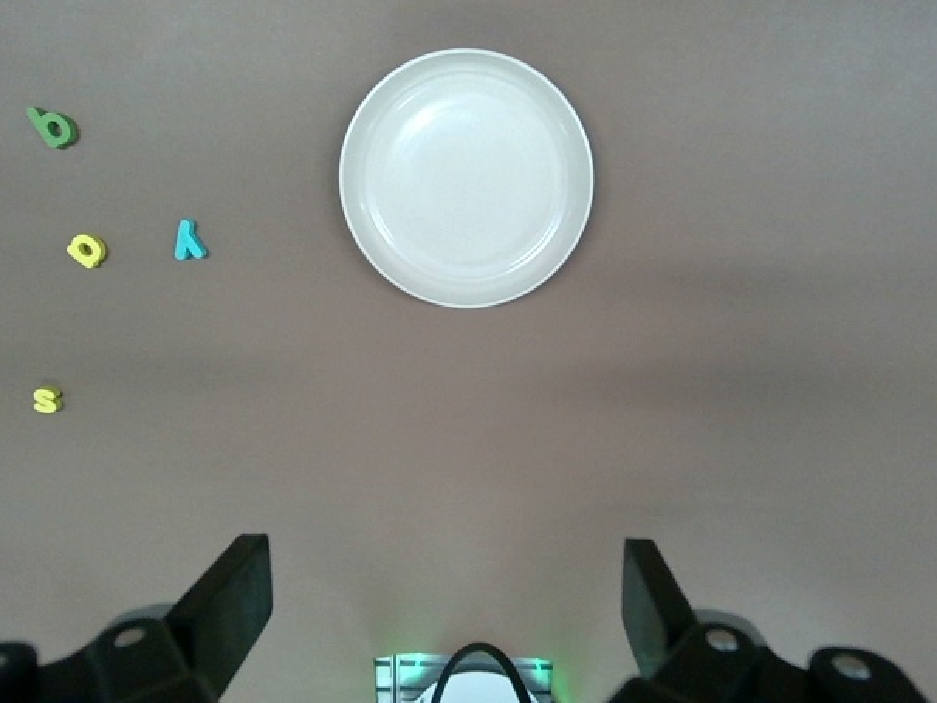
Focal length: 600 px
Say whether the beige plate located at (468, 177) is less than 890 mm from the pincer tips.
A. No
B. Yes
B

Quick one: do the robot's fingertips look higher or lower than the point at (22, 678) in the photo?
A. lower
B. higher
B

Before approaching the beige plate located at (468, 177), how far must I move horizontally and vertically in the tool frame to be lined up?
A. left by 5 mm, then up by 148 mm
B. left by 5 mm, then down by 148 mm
A

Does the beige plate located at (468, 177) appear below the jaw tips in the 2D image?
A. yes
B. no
B

